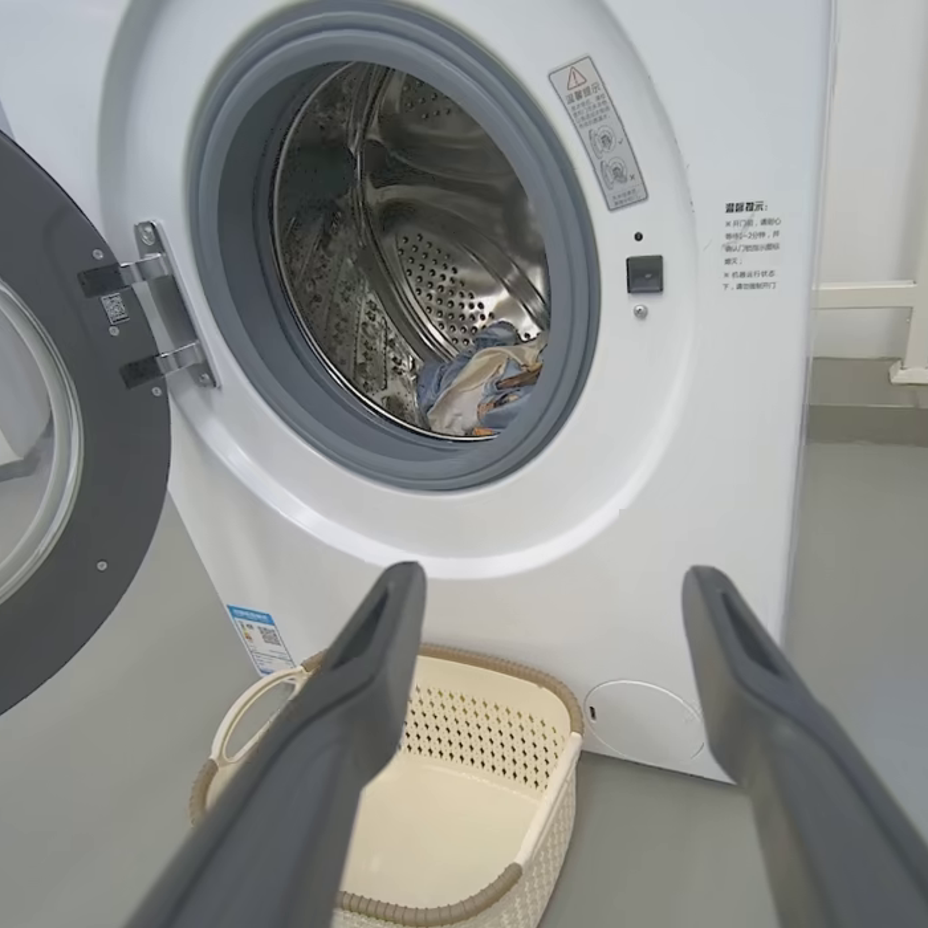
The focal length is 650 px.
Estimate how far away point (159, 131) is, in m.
0.459
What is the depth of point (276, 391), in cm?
54.8
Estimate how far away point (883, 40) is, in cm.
92.6
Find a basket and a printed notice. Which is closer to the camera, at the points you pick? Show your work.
Basket: pixel (465, 806), depth ~ 60.7 cm
Printed notice: pixel (578, 84), depth ~ 35.0 cm
Comparison: 35.0 < 60.7
Closer to the camera: printed notice
